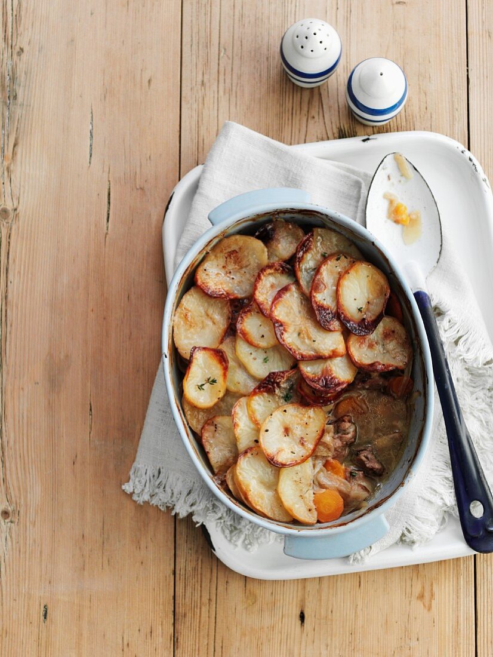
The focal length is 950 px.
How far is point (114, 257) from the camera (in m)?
0.84
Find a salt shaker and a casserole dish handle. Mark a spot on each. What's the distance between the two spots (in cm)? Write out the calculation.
Salt shaker: pixel (310, 52), depth ≈ 78.8 cm
Casserole dish handle: pixel (336, 540), depth ≈ 71.2 cm
Difference across the image ≈ 38.9 cm
Depth difference = 78.8 - 71.2 = 7.6 cm
Straight-line distance = √(difference across the image² + depth difference²) = √(38.9² + 7.6²) = 39.6 cm
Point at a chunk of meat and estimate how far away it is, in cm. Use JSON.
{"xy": [343, 437], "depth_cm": 74.4}
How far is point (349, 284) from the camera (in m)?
0.72
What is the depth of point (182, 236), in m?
0.80
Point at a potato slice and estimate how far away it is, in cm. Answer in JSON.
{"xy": [302, 327], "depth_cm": 72.0}
